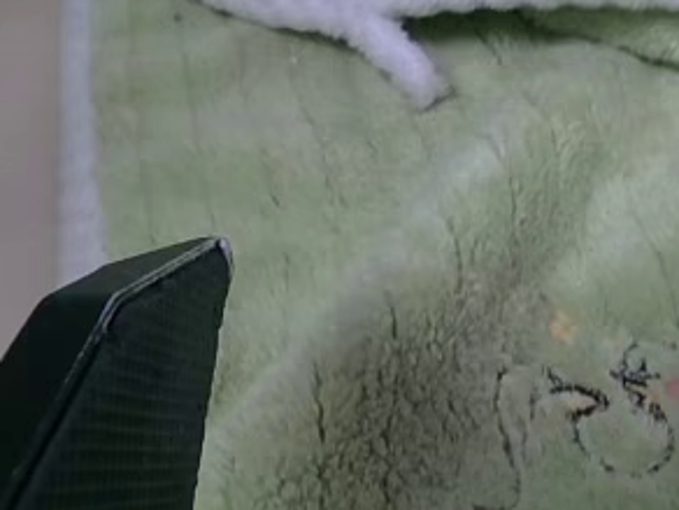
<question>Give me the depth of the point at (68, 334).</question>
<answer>7.4 cm from the camera.</answer>
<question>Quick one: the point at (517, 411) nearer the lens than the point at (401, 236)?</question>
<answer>Yes.</answer>
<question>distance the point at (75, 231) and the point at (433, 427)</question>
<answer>Looks like 8.3 cm.</answer>
